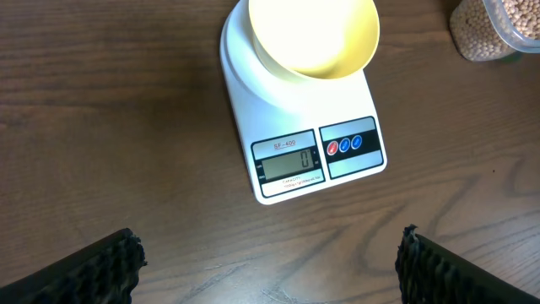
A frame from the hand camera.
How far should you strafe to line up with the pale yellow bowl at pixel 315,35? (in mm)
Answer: right: 44
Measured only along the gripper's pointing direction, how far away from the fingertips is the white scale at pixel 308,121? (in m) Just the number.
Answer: 0.194
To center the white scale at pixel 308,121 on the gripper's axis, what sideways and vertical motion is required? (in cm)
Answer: right: 3.7, down: 2.2
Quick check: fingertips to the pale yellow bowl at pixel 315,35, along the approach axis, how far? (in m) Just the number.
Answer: 0.229
